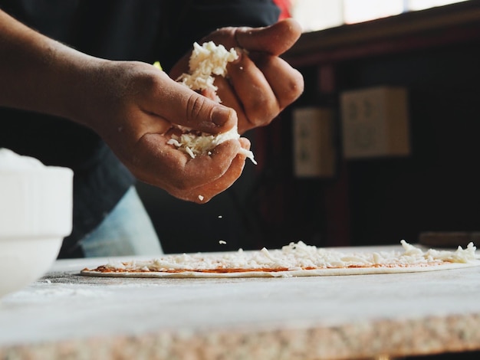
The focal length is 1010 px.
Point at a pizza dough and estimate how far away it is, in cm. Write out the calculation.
Location: (293, 262)
Edge pixels: (81, 271), (477, 259)
Apparent size = sqrt((477 - 81)^2 + (271 - 259)^2) = 396 px
Real size: about 31.0 cm
Distance = focal length * real size / apparent size = 1010 * 31.0 / 396 = 79.1 cm
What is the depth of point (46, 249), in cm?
55.0
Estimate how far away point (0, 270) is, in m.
0.536
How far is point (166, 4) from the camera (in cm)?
118.0
